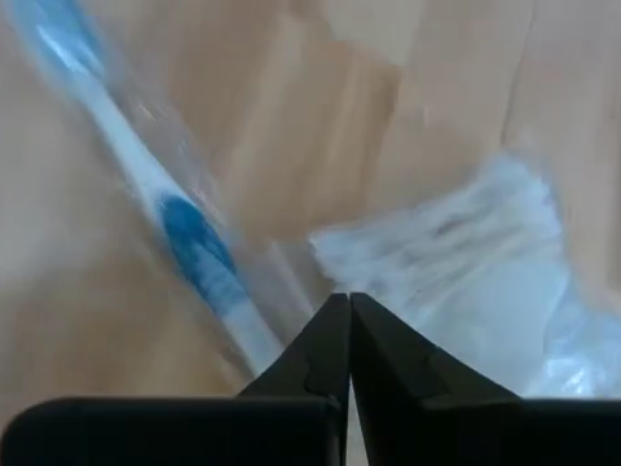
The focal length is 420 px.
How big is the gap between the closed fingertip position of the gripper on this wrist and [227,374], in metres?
0.04

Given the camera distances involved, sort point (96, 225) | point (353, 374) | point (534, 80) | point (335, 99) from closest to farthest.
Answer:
point (353, 374), point (96, 225), point (335, 99), point (534, 80)

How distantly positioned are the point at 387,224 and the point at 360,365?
0.194ft

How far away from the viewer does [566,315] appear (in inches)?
6.03

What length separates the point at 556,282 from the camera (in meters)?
0.15

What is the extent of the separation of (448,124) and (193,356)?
112 millimetres

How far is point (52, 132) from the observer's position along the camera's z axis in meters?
0.11

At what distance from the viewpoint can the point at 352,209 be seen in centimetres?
13.3

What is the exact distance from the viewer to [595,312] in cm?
15.9

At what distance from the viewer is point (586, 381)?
0.15 m

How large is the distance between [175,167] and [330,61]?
6.0 cm

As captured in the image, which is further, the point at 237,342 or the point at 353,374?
the point at 237,342

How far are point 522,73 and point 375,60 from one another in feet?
0.20

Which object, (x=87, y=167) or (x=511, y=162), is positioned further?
(x=511, y=162)

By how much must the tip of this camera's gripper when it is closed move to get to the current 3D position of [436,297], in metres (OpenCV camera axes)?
(0.030, 0.001, 0.028)

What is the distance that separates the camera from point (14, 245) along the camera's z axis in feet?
0.35

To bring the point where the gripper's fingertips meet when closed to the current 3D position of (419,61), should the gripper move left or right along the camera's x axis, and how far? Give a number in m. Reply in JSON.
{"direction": "right", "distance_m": 0.026}

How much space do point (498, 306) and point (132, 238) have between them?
12.0 cm

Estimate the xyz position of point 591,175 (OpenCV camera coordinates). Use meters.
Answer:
(0.112, -0.023, 0.164)

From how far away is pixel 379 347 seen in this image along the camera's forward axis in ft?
0.24

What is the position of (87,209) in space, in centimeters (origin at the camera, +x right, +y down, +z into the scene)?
(-5.9, -0.6, 11.2)

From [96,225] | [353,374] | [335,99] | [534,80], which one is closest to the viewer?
[353,374]

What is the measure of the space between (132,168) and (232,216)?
0.098 feet

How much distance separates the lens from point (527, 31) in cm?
15.8

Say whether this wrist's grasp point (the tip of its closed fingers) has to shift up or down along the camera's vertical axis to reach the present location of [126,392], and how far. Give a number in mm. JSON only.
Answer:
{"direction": "down", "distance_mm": 23}

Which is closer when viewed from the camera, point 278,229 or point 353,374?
point 353,374

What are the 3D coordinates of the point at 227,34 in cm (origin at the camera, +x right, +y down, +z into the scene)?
(-2.5, -5.9, 12.5)
